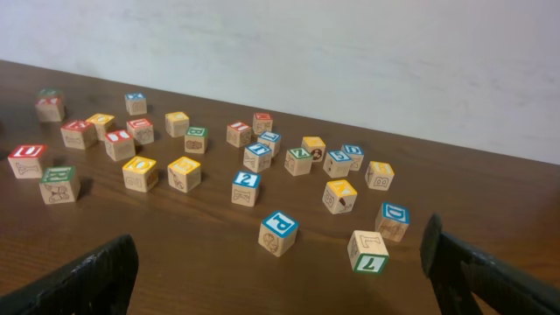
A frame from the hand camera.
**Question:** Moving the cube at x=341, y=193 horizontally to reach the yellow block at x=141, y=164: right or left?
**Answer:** left

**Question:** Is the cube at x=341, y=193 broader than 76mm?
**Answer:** no

